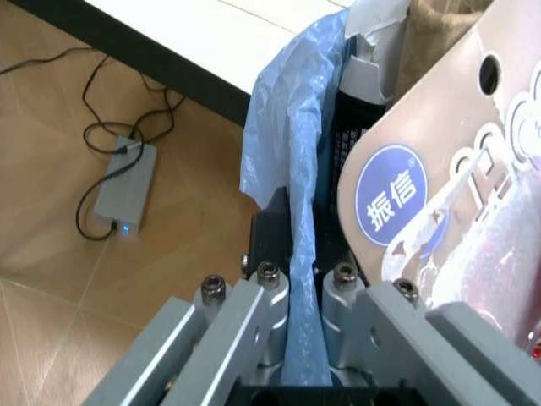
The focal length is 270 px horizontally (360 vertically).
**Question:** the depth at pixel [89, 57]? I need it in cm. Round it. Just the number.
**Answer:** 111

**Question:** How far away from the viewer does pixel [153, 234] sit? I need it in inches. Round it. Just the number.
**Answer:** 37

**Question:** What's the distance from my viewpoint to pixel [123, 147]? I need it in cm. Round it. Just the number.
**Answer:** 98

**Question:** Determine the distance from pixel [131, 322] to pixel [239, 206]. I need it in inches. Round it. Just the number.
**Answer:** 19

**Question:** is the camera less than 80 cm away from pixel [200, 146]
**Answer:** no

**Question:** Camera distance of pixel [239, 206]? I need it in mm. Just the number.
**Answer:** 1109

